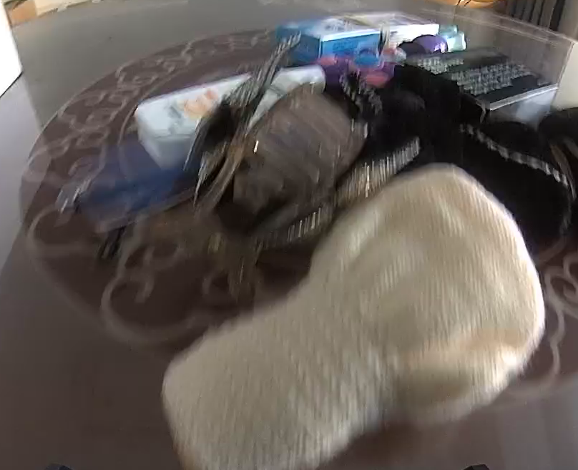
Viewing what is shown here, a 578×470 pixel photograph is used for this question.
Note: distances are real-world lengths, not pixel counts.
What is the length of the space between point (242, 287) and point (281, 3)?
390mm

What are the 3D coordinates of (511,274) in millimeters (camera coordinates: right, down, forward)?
(56, 7, 102)

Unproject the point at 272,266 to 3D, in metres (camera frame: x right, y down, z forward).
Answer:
(-0.006, 0.011, 0.160)

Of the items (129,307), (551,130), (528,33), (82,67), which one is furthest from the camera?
(528,33)

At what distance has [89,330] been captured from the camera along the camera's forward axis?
13.8 centimetres

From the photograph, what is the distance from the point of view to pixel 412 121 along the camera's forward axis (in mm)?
178

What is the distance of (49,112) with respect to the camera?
0.841 ft

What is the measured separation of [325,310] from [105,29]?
0.415 meters

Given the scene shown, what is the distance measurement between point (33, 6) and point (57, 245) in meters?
3.055

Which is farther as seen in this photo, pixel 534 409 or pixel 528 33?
pixel 528 33

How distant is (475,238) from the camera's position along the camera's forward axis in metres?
0.108

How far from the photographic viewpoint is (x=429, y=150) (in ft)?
0.582

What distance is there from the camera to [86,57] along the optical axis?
32.9 cm

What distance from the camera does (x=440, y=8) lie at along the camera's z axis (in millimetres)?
489

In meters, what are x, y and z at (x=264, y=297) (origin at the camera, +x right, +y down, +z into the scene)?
(-0.008, 0.022, 0.150)

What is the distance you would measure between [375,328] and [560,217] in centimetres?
10.5

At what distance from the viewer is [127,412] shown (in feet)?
0.385

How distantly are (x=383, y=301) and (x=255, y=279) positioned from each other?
2.49 inches

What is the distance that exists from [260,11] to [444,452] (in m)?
0.421

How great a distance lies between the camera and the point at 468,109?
0.203m

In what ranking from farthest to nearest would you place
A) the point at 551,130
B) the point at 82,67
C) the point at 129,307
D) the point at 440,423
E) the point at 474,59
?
the point at 82,67, the point at 474,59, the point at 551,130, the point at 129,307, the point at 440,423

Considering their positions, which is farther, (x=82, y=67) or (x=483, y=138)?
(x=82, y=67)
